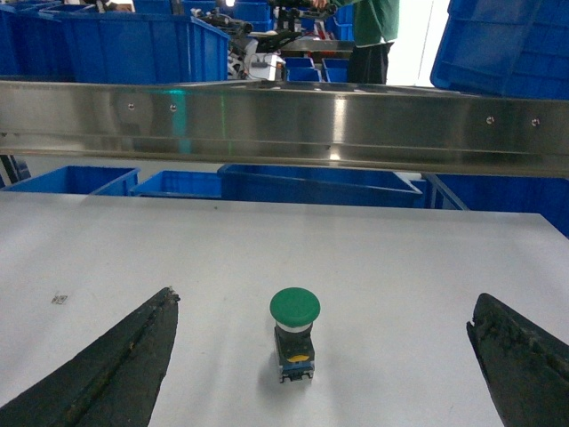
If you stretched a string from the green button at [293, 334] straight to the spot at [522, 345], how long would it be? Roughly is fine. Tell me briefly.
About 0.21 m, straight-line.
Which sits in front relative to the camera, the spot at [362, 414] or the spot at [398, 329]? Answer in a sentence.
That would be the spot at [362, 414].
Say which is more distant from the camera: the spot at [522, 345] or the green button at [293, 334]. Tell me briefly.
the green button at [293, 334]
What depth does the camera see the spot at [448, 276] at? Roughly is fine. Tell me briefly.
Roughly 0.42 m.
